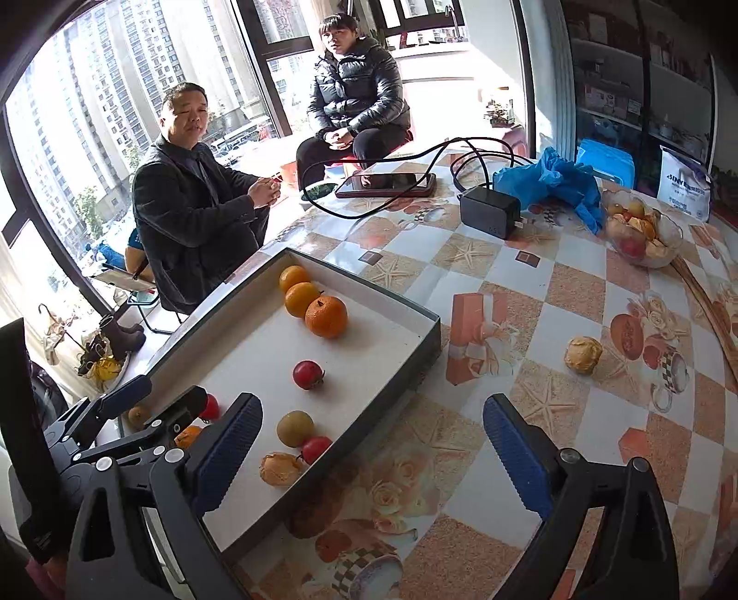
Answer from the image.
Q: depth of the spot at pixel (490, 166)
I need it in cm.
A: 43.3 centimetres.
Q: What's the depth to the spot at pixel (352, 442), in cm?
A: 17.8 centimetres.
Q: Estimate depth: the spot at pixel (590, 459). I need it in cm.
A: 13.5 centimetres.
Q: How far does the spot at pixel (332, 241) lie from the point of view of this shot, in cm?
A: 36.7 centimetres.
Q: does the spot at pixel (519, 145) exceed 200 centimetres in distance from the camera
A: No.
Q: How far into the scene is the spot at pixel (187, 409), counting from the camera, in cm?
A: 14.4 centimetres.
